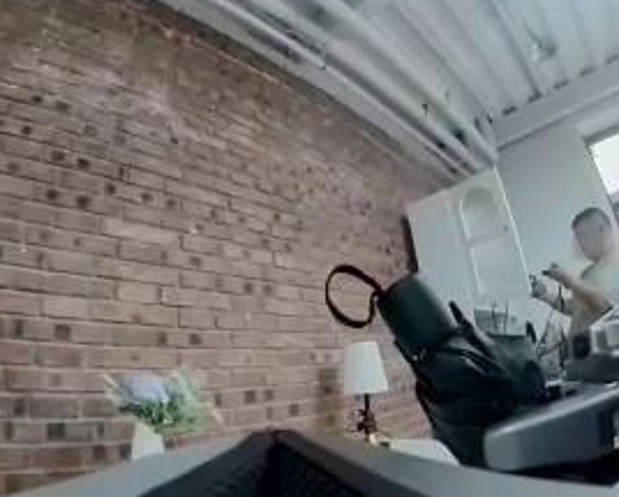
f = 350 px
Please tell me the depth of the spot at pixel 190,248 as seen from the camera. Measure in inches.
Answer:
Its depth is about 40.2 inches.
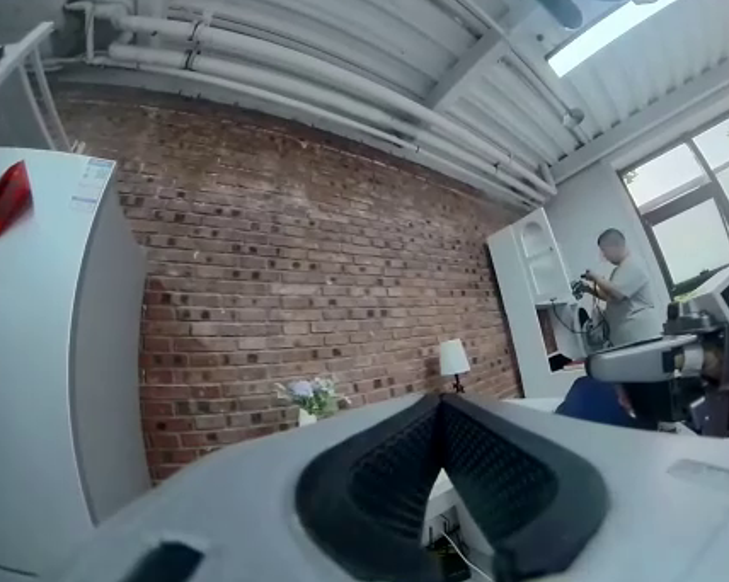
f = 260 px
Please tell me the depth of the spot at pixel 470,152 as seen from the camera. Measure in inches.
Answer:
Its depth is about 71.7 inches.
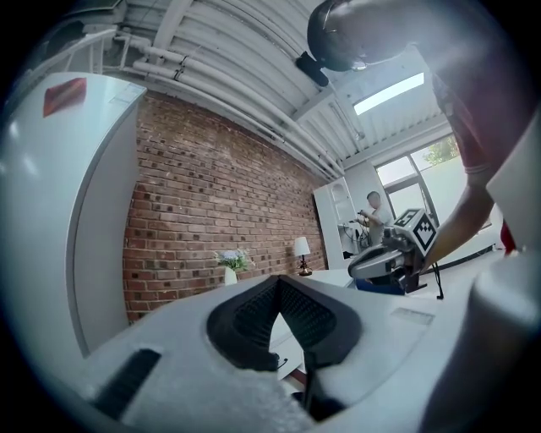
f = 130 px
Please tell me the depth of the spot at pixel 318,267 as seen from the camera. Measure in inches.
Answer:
Its depth is about 64.7 inches.
